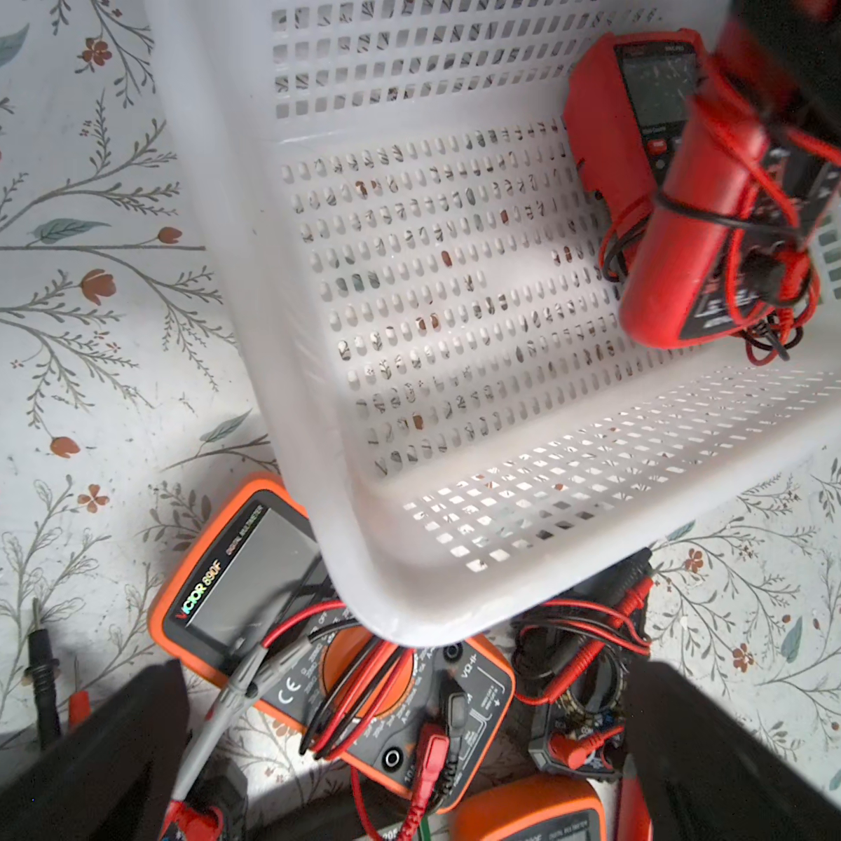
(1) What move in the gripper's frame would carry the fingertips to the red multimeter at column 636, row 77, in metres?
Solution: right 0.132, up 0.129, forward 0.254
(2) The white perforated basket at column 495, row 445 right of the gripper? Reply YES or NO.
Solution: YES.
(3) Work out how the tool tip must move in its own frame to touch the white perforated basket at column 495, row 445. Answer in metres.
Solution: right 0.057, down 0.050, forward 0.179
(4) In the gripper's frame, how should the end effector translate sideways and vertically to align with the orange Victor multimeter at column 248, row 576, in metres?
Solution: left 0.065, down 0.060
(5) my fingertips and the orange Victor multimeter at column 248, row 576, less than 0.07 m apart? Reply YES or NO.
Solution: NO.
